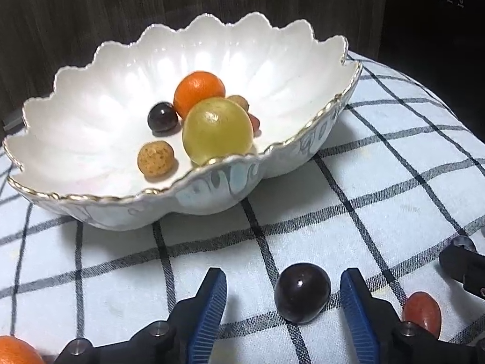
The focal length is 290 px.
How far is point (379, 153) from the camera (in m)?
0.211
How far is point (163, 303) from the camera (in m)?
0.136
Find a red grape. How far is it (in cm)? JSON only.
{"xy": [423, 312], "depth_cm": 11.6}
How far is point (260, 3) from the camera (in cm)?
51.1
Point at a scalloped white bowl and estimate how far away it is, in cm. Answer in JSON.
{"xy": [67, 145], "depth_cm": 19.2}
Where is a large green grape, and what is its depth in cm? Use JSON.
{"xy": [217, 133], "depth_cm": 16.7}
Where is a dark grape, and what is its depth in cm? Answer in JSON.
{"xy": [301, 298], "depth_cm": 12.1}
